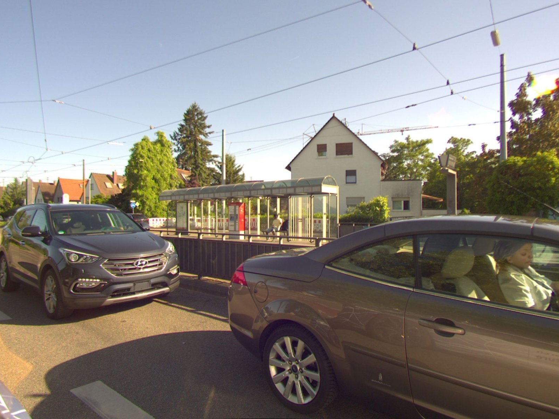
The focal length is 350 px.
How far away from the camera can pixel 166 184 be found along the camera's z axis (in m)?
48.5

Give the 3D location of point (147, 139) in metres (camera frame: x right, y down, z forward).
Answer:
(-18.68, -9.63, 48.60)

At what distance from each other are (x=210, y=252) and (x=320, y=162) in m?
31.1

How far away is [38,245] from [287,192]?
1145 cm

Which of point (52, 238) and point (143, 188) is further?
point (143, 188)

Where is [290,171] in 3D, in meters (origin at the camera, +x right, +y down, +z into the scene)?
(1.18, -4.01, 37.56)

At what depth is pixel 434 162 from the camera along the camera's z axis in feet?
175

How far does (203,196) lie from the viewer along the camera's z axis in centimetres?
1956

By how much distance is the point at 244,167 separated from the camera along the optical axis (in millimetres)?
64826

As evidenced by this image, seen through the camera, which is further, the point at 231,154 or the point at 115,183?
the point at 115,183

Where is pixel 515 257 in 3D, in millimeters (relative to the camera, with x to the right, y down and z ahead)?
(1762, 351, 2680)

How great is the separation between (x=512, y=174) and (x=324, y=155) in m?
19.8

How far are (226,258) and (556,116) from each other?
2597 centimetres

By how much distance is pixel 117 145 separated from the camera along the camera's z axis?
119 ft

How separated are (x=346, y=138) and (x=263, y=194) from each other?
2195 centimetres

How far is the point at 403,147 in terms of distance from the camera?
54.9 metres

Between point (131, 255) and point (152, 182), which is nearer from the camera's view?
point (131, 255)

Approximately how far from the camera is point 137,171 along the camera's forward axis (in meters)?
45.1

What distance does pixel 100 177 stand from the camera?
71405 mm

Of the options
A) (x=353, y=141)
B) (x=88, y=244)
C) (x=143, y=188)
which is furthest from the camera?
(x=143, y=188)

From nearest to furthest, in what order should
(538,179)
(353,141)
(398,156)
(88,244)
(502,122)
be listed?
(88,244) → (538,179) → (502,122) → (353,141) → (398,156)

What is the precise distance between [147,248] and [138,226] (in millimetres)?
1492

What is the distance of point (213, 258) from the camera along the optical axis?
673 centimetres
